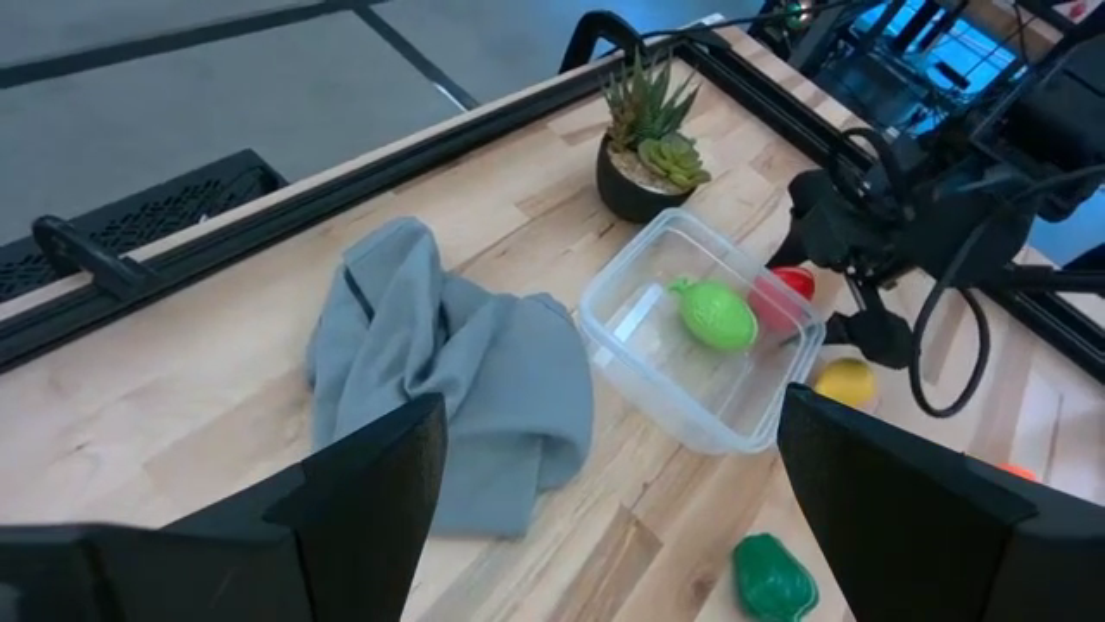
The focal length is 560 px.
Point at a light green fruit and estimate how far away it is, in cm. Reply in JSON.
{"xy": [719, 318], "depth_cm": 46.9}
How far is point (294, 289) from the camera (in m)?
0.41
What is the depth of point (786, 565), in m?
0.37
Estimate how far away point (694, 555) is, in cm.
39.3
